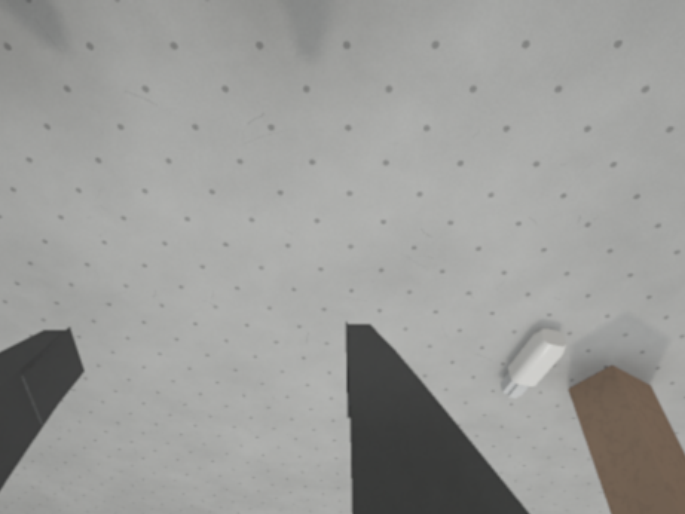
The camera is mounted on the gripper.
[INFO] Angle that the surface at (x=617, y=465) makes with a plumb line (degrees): 0 degrees
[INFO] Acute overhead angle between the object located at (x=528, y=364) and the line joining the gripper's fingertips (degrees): 78 degrees
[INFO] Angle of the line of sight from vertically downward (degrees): 42 degrees
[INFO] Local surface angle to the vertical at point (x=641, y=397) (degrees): 0 degrees
